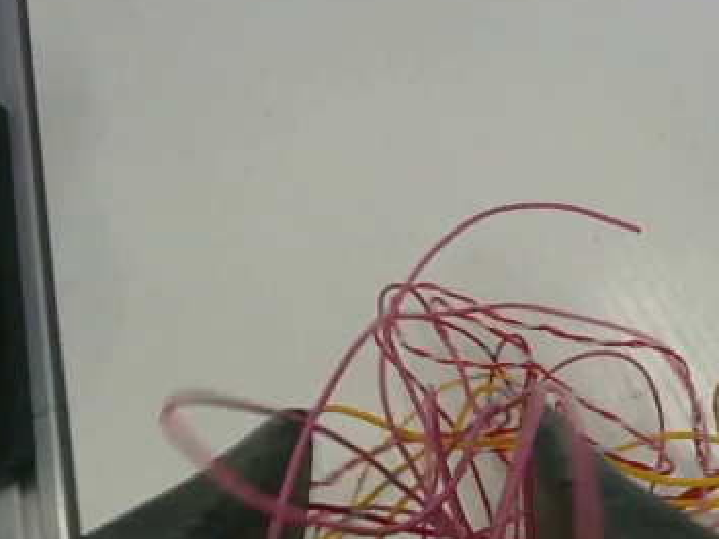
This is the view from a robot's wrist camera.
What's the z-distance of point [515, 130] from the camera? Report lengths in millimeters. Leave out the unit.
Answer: 291
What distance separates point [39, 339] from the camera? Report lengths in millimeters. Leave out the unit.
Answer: 330
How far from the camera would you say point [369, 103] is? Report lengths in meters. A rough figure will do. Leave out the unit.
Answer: 0.32
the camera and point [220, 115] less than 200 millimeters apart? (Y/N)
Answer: N
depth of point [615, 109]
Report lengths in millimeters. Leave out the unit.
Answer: 278
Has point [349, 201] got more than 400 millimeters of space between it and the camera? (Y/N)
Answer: N
